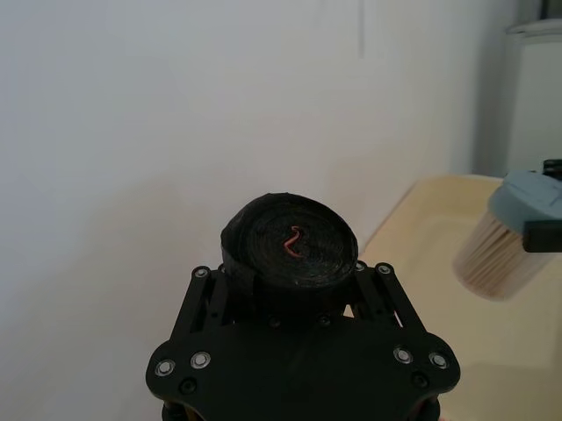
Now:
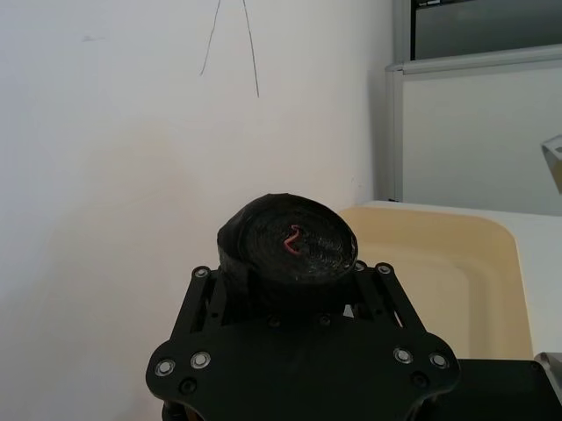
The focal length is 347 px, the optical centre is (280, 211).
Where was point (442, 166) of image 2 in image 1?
[561, 143]
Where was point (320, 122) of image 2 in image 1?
[420, 87]
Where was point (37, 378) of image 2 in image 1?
[173, 267]
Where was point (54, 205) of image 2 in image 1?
[190, 138]
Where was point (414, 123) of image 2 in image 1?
[531, 93]
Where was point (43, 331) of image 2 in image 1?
[178, 234]
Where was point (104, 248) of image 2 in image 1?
[222, 179]
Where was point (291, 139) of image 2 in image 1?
[388, 102]
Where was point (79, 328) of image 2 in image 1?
[201, 238]
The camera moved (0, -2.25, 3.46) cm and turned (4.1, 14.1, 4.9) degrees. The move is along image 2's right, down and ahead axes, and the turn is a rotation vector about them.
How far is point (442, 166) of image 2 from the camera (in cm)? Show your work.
In image 1: (561, 143)
Lens distortion: small
Corrected for the turn = (561, 143) rotated by (-4.1, -14.1, -4.9) degrees = (434, 159)
Disparity in x = 434 - 442 = -8 px, too small to triangulate
Estimated depth ≈ 93.0 cm
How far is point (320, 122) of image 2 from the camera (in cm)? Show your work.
In image 1: (420, 87)
Lens distortion: small
Corrected for the turn = (420, 87) rotated by (-4.1, -14.1, -4.9) degrees = (317, 114)
Disparity in y = 114 - 122 = -8 px, too small to triangulate
Estimated depth ≈ 54.8 cm
